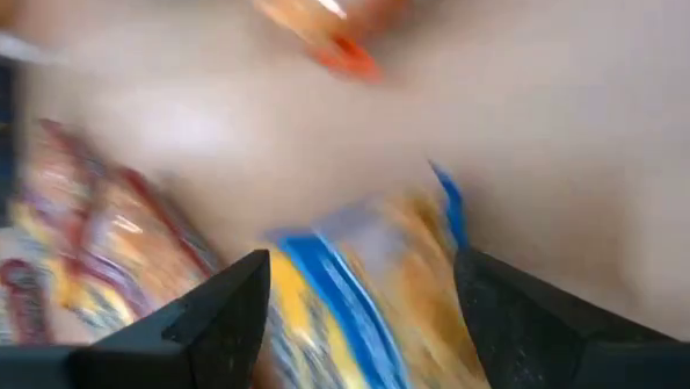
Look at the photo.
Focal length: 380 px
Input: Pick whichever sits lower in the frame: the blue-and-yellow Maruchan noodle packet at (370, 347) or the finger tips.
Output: The blue-and-yellow Maruchan noodle packet at (370, 347)
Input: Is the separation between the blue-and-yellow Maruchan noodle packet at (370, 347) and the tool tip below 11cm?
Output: Yes
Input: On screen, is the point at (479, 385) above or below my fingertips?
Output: Below
